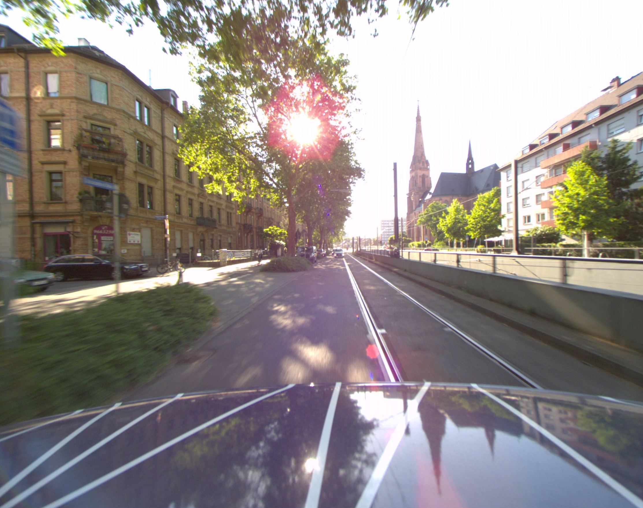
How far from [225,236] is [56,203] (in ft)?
62.5

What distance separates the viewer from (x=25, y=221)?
1948 cm

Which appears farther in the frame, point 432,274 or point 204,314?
point 432,274

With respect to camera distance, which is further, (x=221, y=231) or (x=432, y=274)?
(x=221, y=231)

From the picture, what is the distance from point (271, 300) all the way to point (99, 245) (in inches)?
714

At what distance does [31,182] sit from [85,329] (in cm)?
2313

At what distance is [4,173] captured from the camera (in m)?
2.78

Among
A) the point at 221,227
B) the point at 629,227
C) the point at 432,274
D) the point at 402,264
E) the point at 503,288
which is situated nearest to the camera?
the point at 503,288

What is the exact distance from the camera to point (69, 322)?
485 centimetres

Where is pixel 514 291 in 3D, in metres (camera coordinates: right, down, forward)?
(4.00, 0.78, 5.16)

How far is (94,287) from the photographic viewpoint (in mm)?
12710

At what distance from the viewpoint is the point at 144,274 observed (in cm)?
1595

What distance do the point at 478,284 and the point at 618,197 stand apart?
29.0m

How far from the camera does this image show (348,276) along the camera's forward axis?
14.6m

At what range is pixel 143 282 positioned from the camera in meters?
14.5

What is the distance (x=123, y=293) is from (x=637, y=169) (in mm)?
40196

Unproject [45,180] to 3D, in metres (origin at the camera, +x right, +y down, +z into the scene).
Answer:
(-18.82, -5.02, 19.43)

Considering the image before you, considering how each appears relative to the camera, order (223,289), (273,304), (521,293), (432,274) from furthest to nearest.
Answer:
(223,289), (432,274), (273,304), (521,293)

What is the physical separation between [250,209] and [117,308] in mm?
42731

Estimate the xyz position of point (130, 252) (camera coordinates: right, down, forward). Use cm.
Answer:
(-1456, -12, 2136)

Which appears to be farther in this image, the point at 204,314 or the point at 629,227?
the point at 629,227

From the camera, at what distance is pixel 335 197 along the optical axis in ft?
120

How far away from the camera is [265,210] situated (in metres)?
57.9
